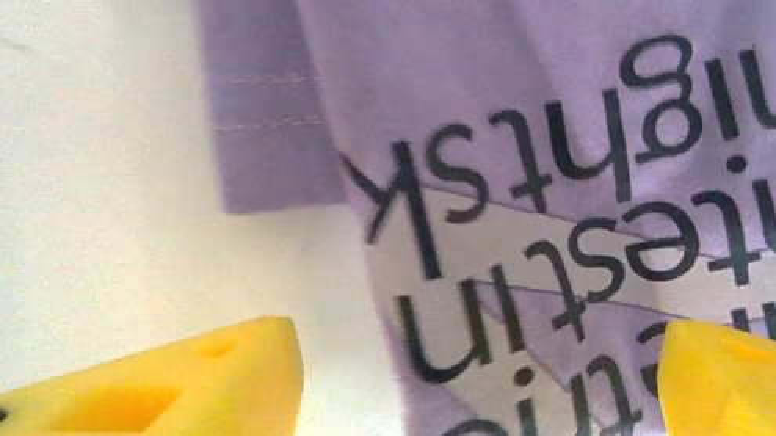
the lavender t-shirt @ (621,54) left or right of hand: right
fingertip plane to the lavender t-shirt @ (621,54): 2.9 centimeters
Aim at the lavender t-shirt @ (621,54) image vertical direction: up
